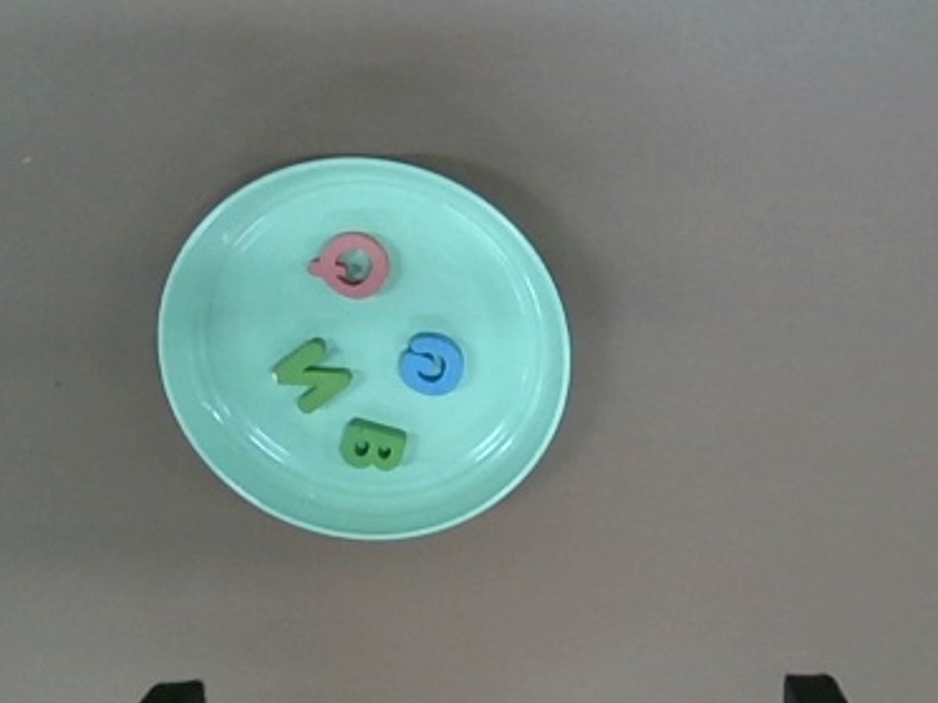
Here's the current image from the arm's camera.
Q: Lateral shift needed to align the end effector with the mint green plate near (243, 298)? (in cm) Answer in JSON. Use signs: + is left.
A: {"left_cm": 14.3}
Q: Forward gap along the approach axis between gripper tips and the mint green plate near (243, 298)? (in cm) Answer in JSON.
A: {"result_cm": 32.7}
Q: Please report the up or down distance, in the wrist camera image, between the gripper's pointing line and the mint green plate near (243, 298). (in cm) Answer in JSON. Positive means down.
A: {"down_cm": -4.3}
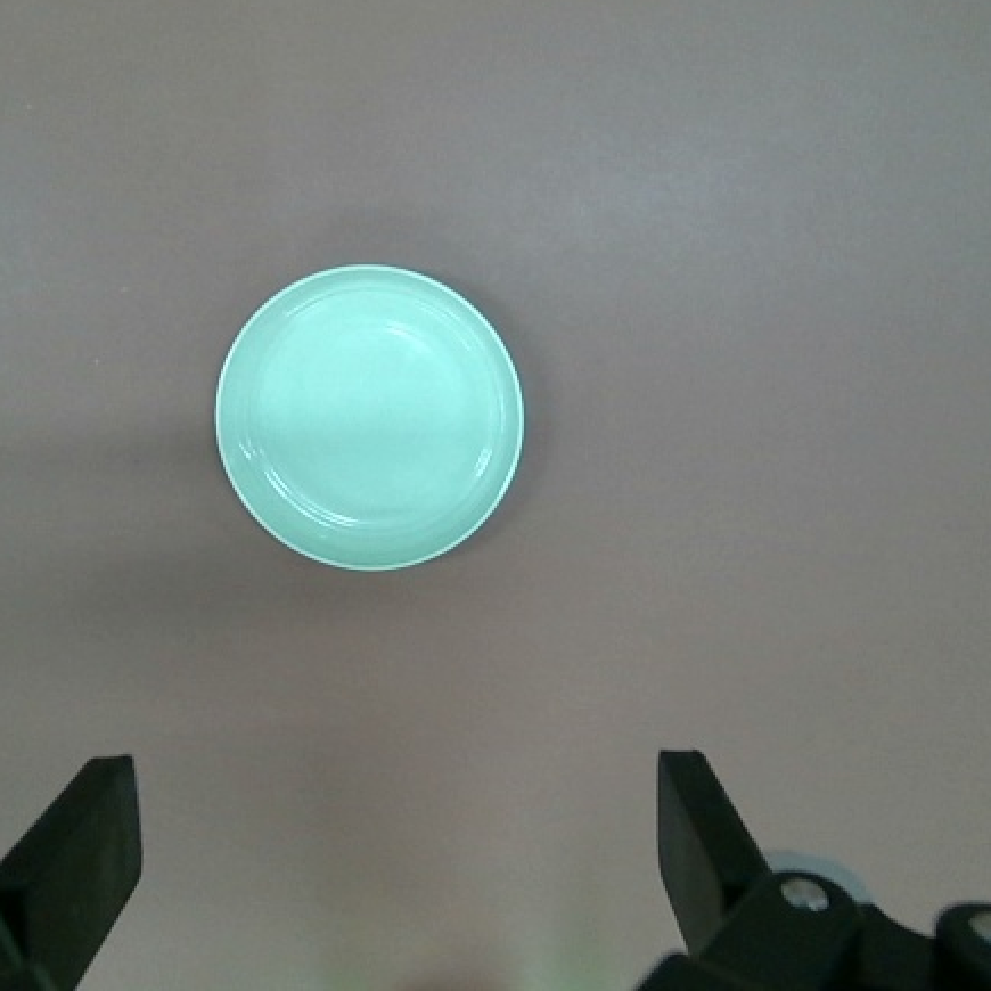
Q: Lateral shift needed to align the end effector with the mint green plate near (367, 386)? (in cm) Answer in JSON. Count left as positive.
A: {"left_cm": 4.4}
Q: Forward gap along the approach axis between gripper tips and the mint green plate near (367, 386)? (in cm) Answer in JSON.
A: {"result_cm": 43.1}
Q: Please report the up or down distance, in the wrist camera image, between the gripper's pointing line and the mint green plate near (367, 386). (in cm) Answer in JSON. Use signs: + is down.
A: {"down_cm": -5.1}
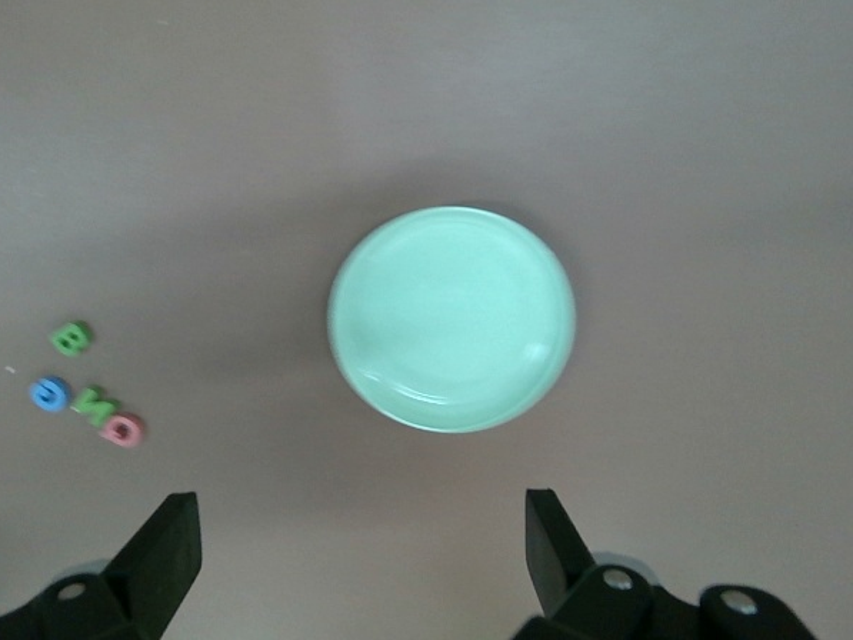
Q: Lateral shift needed to align the end effector with the mint green plate near (450, 303)? (in cm) Answer in JSON. Use signs: + is left.
A: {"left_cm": -5.8}
Q: Forward gap along the approach axis between gripper tips and the mint green plate near (450, 303)? (in cm) Answer in JSON.
A: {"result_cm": 31.8}
Q: Please report the up or down distance, in the wrist camera image, between the gripper's pointing line and the mint green plate near (450, 303). (in cm) Answer in JSON. Count down as positive.
A: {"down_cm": -2.0}
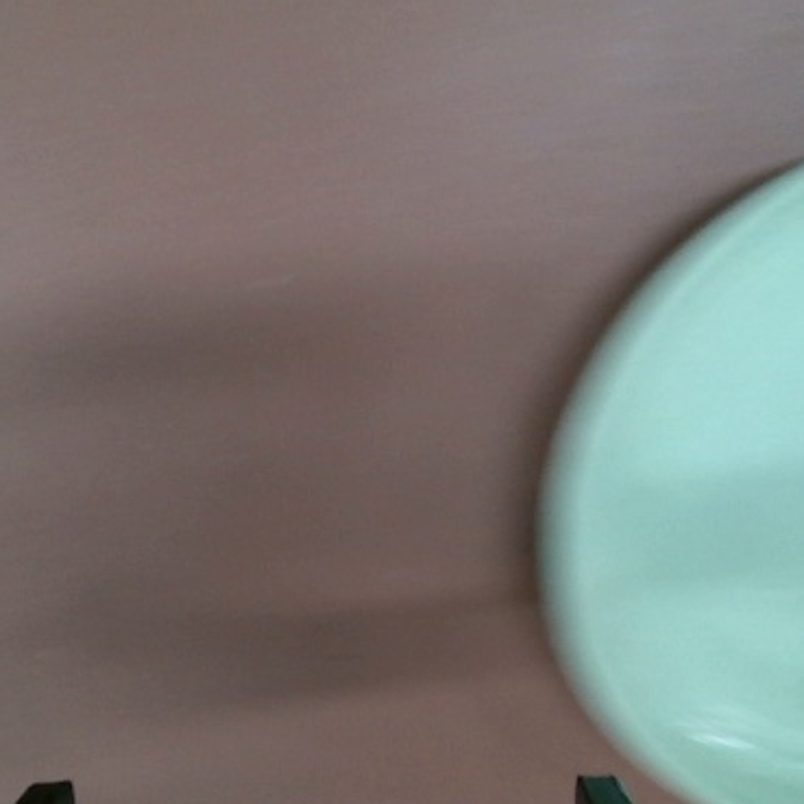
Q: Lateral shift needed to align the end effector with the mint green plate near (785, 417)? (in cm) Answer in JSON. Count left as positive.
A: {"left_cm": -12.2}
Q: Forward gap along the approach axis between gripper tips and the mint green plate near (785, 417)? (in cm) Answer in JSON.
A: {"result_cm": 7.3}
Q: Please report the up or down distance, in the wrist camera image, between the gripper's pointing line and the mint green plate near (785, 417). (in cm) Answer in JSON. Use signs: + is down.
A: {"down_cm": -7.0}
